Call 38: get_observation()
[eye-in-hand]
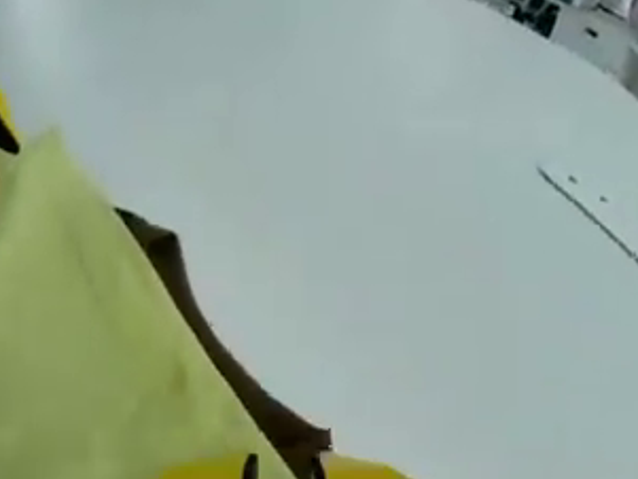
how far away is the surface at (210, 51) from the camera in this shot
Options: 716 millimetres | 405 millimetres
405 millimetres
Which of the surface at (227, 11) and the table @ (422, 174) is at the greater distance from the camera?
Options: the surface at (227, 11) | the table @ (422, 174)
the surface at (227, 11)
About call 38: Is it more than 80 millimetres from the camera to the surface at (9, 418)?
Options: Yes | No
Yes
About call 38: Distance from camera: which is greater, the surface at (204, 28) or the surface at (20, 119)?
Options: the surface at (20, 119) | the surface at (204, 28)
the surface at (204, 28)
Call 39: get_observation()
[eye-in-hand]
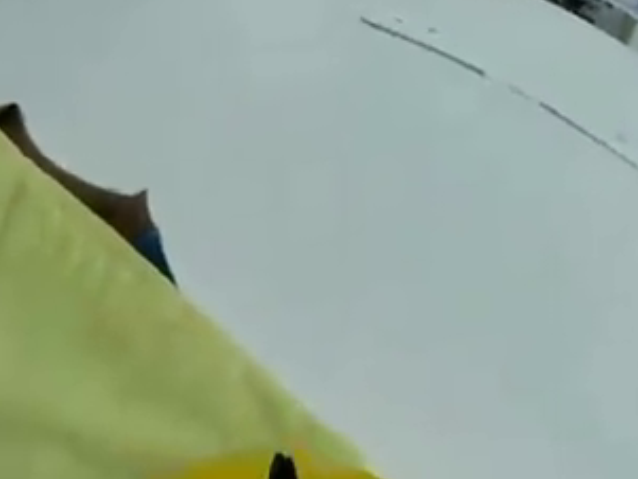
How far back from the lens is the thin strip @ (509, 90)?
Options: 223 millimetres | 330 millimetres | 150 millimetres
330 millimetres
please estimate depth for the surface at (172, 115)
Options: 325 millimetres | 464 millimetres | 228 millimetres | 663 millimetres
228 millimetres
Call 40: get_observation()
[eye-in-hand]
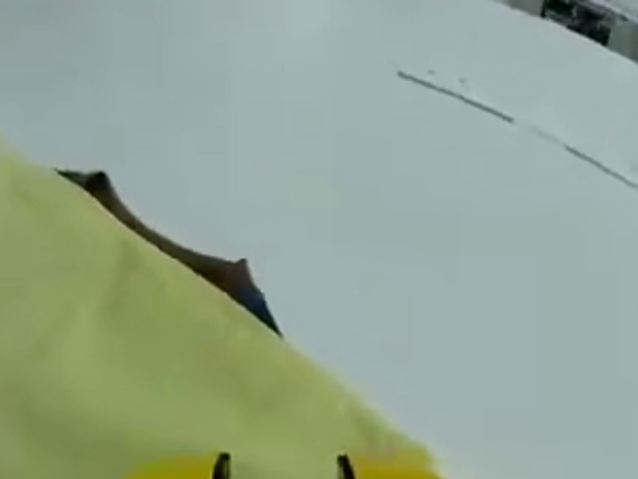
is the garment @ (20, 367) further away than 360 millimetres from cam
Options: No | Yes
No
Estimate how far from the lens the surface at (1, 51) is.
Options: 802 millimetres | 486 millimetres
486 millimetres
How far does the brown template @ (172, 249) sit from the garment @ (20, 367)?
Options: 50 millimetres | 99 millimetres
99 millimetres
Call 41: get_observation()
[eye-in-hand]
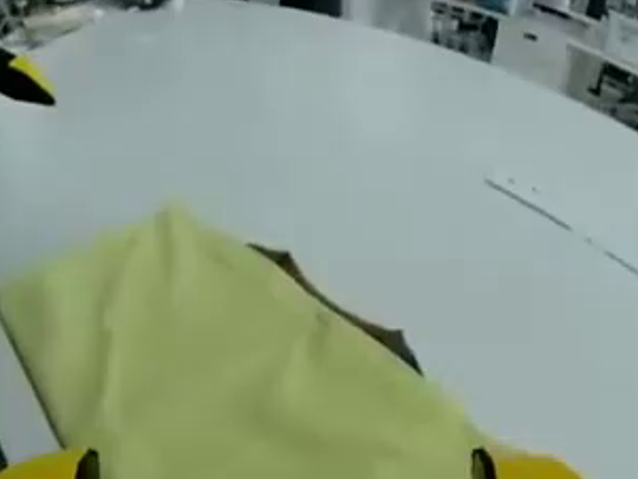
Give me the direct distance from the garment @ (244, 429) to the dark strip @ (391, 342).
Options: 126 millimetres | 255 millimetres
126 millimetres
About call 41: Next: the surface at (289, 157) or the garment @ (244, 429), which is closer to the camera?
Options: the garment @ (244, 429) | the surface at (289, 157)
the garment @ (244, 429)
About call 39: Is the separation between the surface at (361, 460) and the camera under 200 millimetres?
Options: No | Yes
Yes
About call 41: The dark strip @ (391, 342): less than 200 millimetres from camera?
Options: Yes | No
No
